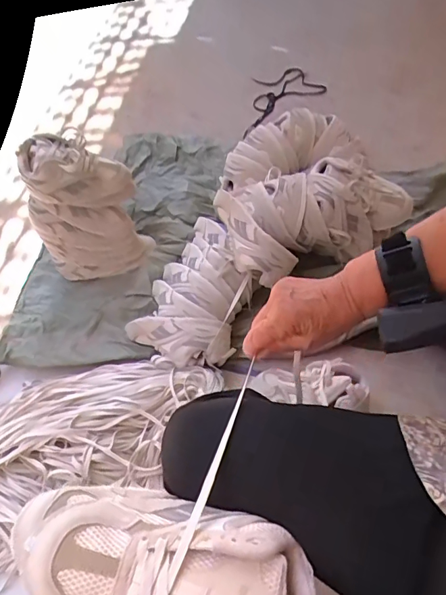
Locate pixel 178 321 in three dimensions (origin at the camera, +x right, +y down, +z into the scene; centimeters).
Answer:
(-8.5, 4.5, 87.3)

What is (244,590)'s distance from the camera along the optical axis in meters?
0.33

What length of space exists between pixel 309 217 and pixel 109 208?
0.46 m

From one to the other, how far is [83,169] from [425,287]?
78.8 cm

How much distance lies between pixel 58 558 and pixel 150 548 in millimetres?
66

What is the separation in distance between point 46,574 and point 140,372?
554mm

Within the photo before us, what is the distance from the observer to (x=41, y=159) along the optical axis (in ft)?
3.02

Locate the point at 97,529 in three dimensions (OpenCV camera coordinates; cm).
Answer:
(-9.7, 18.0, 35.9)

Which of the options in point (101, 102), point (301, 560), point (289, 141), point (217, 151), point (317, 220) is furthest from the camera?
point (101, 102)

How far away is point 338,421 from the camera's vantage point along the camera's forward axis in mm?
415

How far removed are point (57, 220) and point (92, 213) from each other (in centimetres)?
7.6

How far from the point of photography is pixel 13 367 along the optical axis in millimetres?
987

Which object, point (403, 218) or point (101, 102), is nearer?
point (403, 218)

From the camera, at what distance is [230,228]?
0.92 meters

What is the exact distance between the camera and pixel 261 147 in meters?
1.12

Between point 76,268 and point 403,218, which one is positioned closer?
point 403,218

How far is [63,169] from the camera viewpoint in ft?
3.05

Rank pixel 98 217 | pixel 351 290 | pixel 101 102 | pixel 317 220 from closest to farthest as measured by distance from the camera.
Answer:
1. pixel 351 290
2. pixel 317 220
3. pixel 98 217
4. pixel 101 102

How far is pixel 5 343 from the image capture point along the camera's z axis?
0.99 metres

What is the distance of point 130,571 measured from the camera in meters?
0.34

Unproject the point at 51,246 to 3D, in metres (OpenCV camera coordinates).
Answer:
(-0.397, -0.118, 1.070)

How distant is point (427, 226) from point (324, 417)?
0.19 m

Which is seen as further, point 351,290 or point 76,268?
point 76,268
